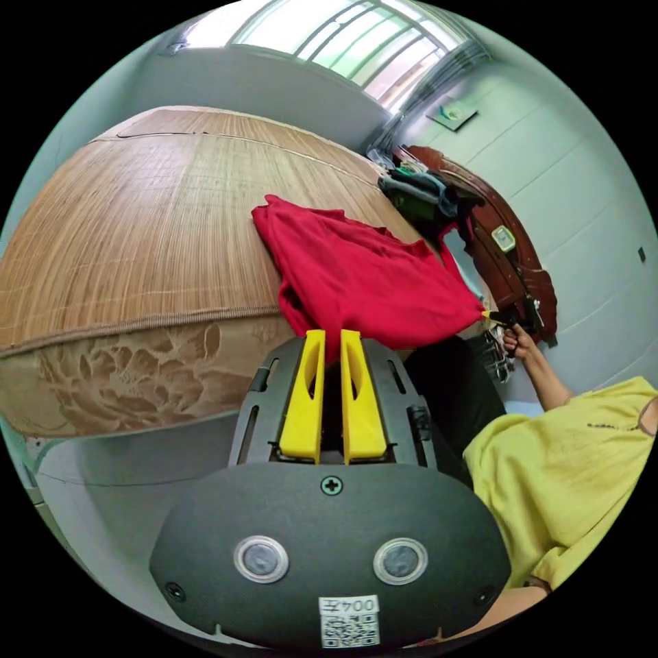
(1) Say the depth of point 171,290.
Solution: 209 mm
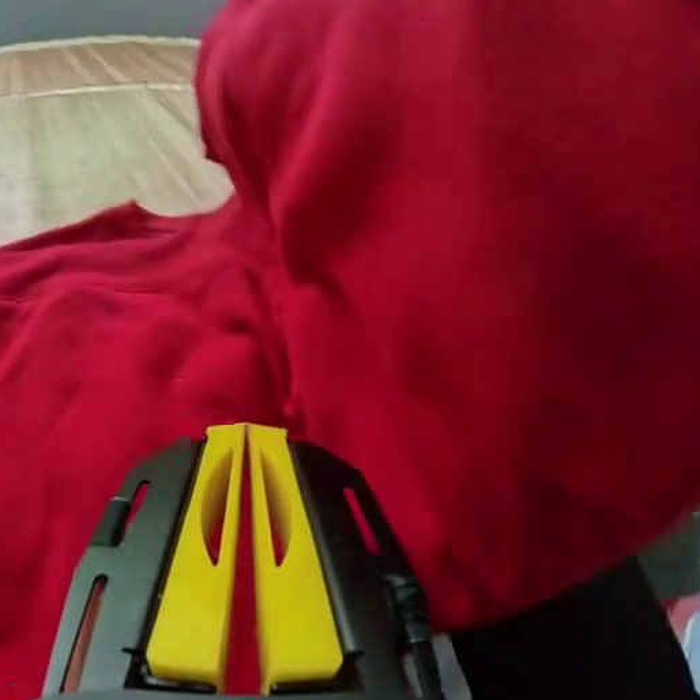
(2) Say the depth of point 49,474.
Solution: 158 mm
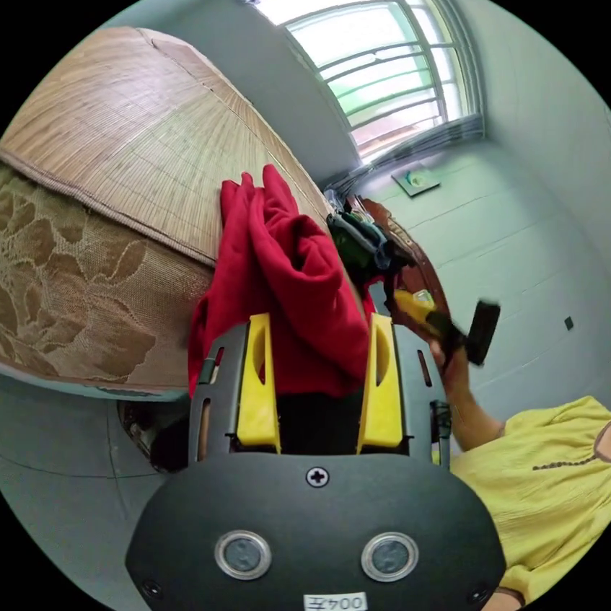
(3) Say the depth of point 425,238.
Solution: 1992 mm
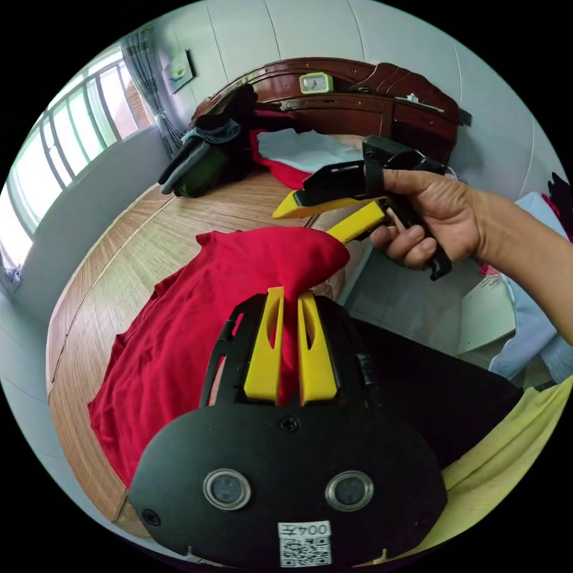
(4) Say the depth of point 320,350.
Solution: 77 mm
